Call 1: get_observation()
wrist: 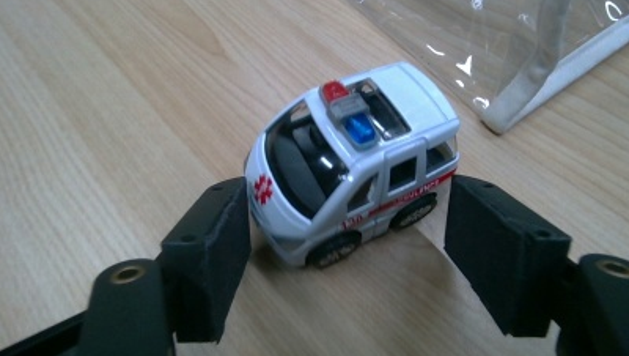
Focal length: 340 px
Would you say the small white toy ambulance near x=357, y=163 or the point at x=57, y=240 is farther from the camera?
the point at x=57, y=240
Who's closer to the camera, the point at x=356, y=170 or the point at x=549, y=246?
the point at x=549, y=246
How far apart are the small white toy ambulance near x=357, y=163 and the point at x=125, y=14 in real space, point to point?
0.160m
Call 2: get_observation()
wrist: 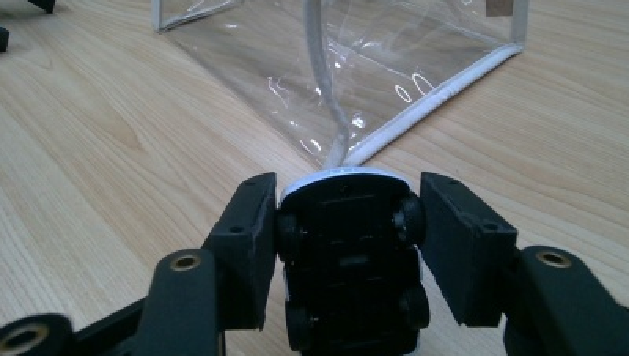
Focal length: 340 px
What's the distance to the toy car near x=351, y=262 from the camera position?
0.089m
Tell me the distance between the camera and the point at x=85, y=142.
0.216m
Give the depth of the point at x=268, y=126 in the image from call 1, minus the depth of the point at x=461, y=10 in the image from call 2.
-0.190m
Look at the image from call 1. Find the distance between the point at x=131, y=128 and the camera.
0.136m
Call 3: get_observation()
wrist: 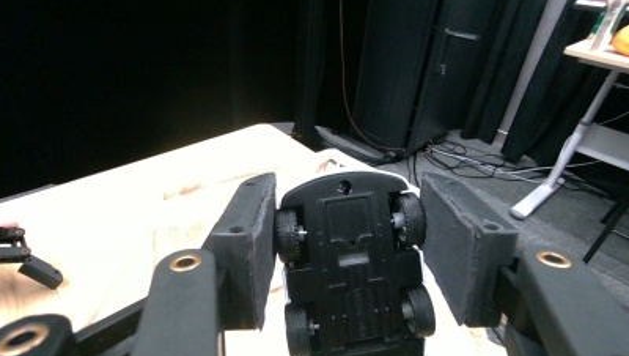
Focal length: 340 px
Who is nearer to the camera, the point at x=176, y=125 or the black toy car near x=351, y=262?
the black toy car near x=351, y=262
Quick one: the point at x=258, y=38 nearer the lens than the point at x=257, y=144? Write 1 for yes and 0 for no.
0
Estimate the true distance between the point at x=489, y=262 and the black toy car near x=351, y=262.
0.036m
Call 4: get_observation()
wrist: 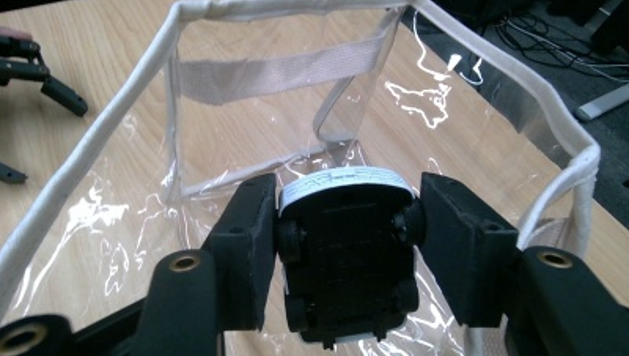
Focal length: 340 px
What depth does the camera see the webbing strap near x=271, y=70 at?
0.225m
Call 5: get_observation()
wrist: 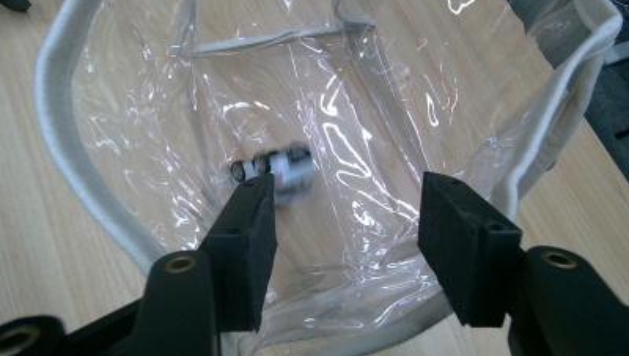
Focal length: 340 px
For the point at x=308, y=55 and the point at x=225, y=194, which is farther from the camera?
the point at x=308, y=55
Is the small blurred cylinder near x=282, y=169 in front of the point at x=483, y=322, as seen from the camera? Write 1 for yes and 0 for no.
0
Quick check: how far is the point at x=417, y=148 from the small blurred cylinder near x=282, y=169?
0.133m
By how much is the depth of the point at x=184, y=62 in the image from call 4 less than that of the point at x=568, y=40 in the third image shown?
1.365m
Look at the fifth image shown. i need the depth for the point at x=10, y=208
0.252m
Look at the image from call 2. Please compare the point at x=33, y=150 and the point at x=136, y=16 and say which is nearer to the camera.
the point at x=33, y=150
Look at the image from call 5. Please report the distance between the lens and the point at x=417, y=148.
0.320m
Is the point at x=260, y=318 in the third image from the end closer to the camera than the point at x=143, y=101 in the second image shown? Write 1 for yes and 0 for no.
1
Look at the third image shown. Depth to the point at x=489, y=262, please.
0.071m
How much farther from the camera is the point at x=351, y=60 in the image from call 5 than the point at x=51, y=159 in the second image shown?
0.125m
